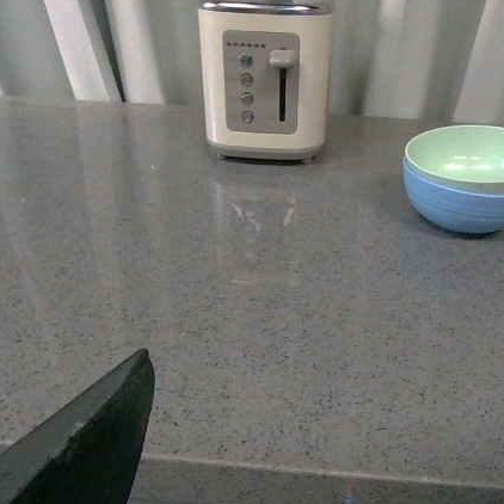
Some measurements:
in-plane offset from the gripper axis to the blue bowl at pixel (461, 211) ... right 131 mm / down 98 mm
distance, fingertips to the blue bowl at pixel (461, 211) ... 352 mm
